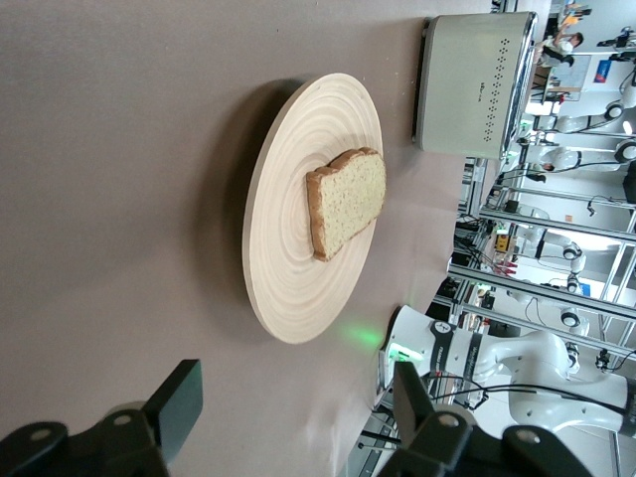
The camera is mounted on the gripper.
- Along the approach direction, how far must the gripper still advance to reach the round pale wooden plate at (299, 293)? Use cm. Return JSON.
- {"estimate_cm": 28.3}
